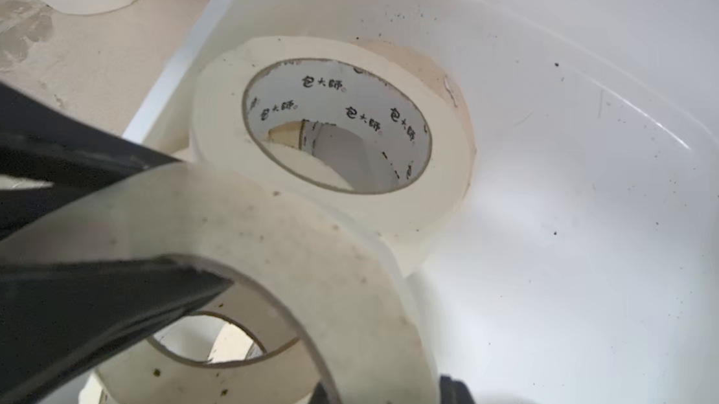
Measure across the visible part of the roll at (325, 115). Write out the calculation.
Real size ≈ 11.8 cm
Edges: (219, 56), (464, 194)
Size in the image = √((464 - 219)² + (194 - 56)²) = 281 px
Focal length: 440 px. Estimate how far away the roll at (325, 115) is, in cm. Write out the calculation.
Depth = focal length · real size / size in the image = 440 · 11.8 / 281 = 18.5 cm
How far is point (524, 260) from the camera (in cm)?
27.4
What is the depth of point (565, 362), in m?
0.27
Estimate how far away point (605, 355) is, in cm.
26.6
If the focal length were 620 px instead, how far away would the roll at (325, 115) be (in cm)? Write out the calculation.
Depth = focal length · real size / size in the image = 620 · 11.8 / 281 = 26.0 cm
